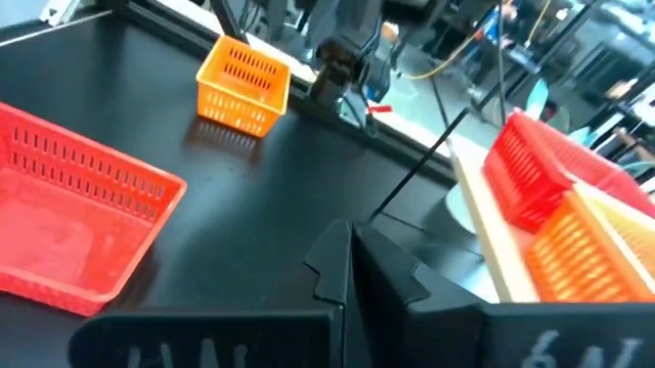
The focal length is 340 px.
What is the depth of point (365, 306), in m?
0.088
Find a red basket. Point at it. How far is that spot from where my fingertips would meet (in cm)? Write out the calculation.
Where the fingertips would meet: pixel (358, 240), depth ≈ 10.9 cm
Red basket: pixel (89, 200), depth ≈ 28.4 cm
Forward = object depth − fingertip depth = 28.4 − 10.9 = 17.5 cm
Right of the fingertips ≈ -21.3 cm
Down from the fingertips ≈ -0.4 cm
Total distance = √(forward² + right² + down²) = √(17.5² + (-21.3)² + (-0.4)²) = 27.6 cm
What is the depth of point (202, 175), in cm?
36.5
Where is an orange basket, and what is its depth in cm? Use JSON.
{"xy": [244, 78], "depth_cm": 52.5}
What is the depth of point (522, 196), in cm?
27.9
